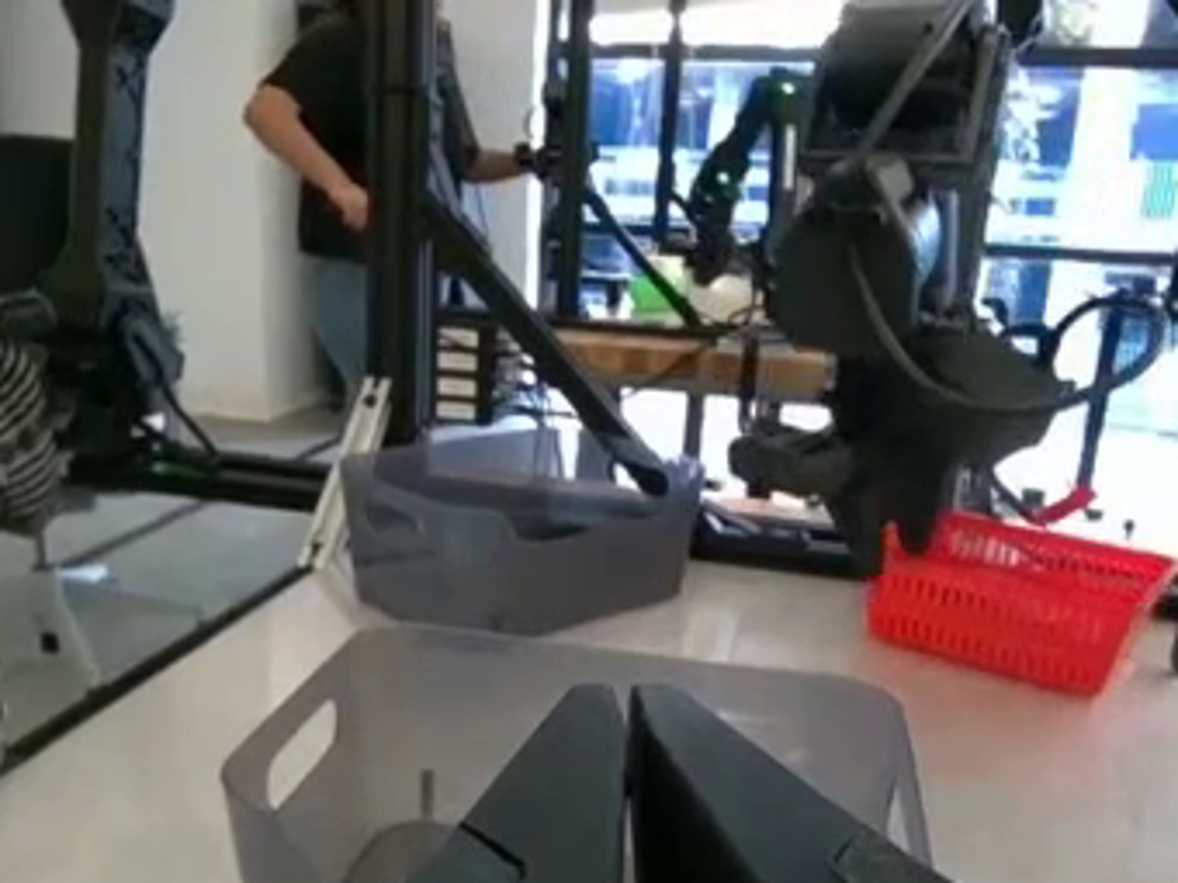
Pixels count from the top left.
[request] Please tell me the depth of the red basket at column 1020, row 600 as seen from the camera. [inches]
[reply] ~23.7 in.
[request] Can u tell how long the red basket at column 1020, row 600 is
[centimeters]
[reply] ~12.8 cm.
